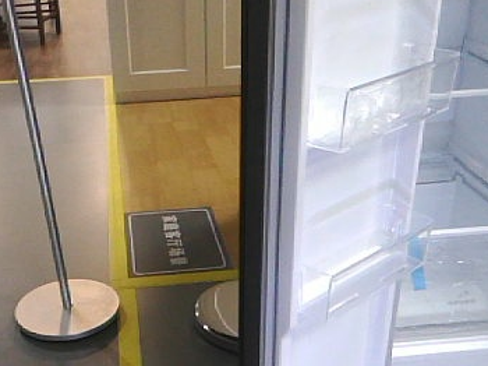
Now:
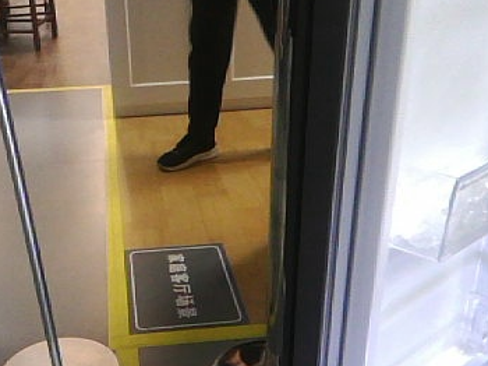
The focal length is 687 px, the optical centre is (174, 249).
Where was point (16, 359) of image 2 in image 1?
[31, 295]
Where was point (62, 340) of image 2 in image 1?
[70, 280]
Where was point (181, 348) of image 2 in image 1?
[172, 287]
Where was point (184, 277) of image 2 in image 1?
[176, 233]
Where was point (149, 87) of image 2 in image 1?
[148, 75]
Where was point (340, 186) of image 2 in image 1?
[272, 100]
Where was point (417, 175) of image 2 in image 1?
[325, 91]
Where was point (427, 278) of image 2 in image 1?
[347, 182]
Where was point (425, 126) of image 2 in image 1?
[335, 60]
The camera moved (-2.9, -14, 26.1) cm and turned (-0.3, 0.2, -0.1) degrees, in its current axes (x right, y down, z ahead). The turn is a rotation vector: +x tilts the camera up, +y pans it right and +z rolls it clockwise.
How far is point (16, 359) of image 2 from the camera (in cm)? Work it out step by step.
Match in image 1: (31, 295)
Lens distortion: small
With the camera's turn undone = (31, 295) rotated by (0.3, -0.2, 0.1) degrees = (28, 291)
Shift in y = 291 - 359 = -68 px
Pixels from centre = 291 - 249 = 42 px
Depth = (focal length · move down - pixels from centre · move ahead) / shift = (687 · (-14) - 42 · 26.1) / (-68) = (-9618 - 1096.2) / (-68) = -10714.2 / (-68) = 157.6 cm
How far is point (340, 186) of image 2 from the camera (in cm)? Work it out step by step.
Match in image 1: (272, 100)
Lens distortion: small
With the camera's turn undone = (272, 100) rotated by (0.3, -0.2, 0.1) degrees = (270, 96)
Shift in y = 96 - 186 = -90 px
Pixels from centre = 96 - 249 = -153 px
Depth = (focal length · move down - pixels from centre · move ahead) / shift = (687 · (-14) - (-153) · 26.1) / (-90) = (-9618 - (-3993.3)) / (-90) = -5624.7 / (-90) = 62.5 cm
